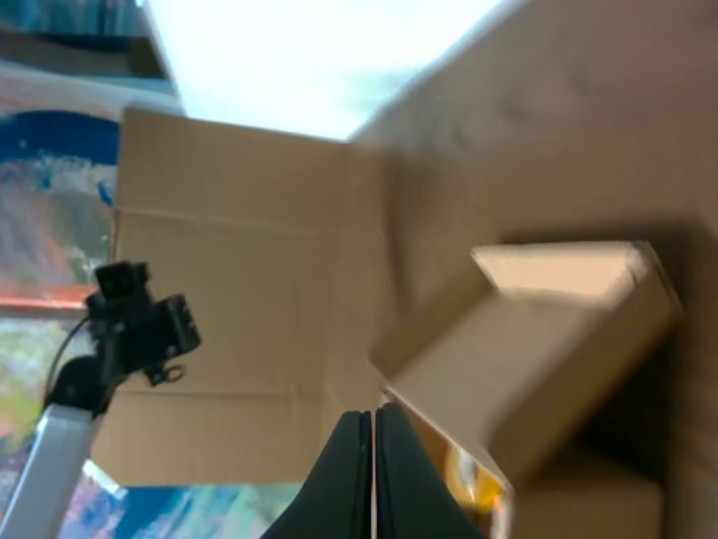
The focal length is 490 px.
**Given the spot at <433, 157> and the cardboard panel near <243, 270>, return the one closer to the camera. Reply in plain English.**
The spot at <433, 157>, by the look of it.

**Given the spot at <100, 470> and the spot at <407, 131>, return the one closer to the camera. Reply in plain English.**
The spot at <407, 131>, by the look of it.

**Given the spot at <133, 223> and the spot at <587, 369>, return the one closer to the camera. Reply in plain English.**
The spot at <587, 369>, by the look of it.

